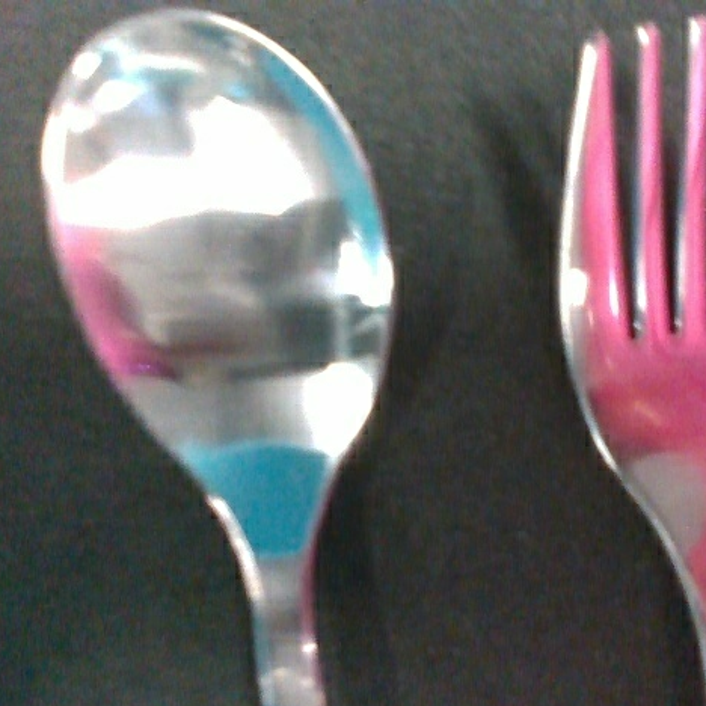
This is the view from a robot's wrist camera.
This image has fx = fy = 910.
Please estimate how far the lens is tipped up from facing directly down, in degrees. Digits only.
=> 7
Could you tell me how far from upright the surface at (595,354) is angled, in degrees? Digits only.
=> 79
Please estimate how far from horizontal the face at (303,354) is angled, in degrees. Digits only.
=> 23
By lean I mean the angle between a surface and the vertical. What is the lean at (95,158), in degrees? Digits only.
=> 73
